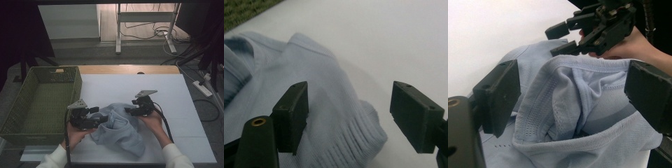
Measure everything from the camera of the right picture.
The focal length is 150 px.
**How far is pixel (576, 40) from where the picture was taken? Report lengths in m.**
0.40m

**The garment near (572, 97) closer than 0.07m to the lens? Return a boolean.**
False

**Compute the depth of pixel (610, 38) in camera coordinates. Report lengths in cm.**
21cm

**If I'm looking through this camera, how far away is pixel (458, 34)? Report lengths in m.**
0.27m

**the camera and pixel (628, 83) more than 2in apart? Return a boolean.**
True

